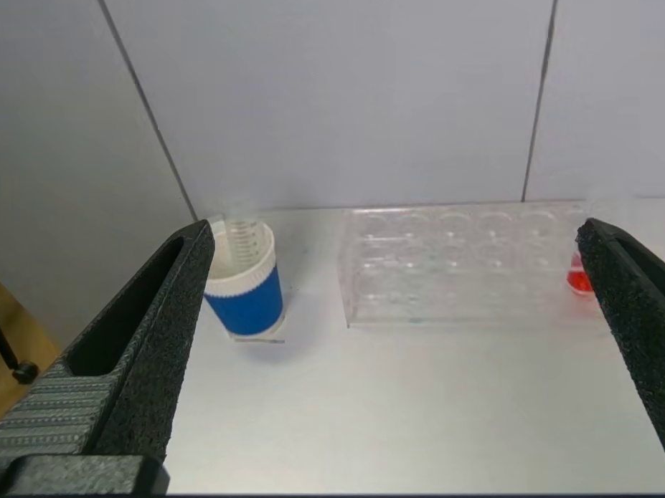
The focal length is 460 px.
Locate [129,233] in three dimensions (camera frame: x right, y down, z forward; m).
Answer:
(-0.289, -0.022, 0.680)

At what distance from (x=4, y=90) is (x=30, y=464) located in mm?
612

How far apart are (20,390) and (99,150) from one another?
1310 mm

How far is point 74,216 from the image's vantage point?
679 millimetres

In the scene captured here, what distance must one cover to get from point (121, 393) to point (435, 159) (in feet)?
1.51

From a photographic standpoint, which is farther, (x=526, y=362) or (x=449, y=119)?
(x=449, y=119)

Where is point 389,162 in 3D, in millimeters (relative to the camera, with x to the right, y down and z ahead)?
(64, -96, 510)

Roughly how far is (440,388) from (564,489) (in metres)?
0.11

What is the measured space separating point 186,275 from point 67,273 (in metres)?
0.81

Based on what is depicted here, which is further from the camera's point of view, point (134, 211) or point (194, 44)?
point (134, 211)

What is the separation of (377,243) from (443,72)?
0.18 metres

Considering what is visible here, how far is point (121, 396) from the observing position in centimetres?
7.7

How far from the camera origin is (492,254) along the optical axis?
450 millimetres

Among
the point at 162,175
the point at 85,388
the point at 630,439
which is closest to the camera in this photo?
the point at 85,388

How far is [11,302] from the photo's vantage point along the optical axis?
179.7cm

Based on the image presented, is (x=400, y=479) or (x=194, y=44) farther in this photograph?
(x=194, y=44)

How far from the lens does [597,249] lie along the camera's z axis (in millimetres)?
107

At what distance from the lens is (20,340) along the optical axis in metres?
1.65

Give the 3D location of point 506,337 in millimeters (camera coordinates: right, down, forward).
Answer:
(153, 78, 397)

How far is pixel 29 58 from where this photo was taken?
0.50 m

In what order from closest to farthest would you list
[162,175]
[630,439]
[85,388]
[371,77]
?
[85,388] → [630,439] → [371,77] → [162,175]

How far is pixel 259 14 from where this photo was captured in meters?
0.42

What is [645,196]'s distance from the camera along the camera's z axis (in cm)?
49.6
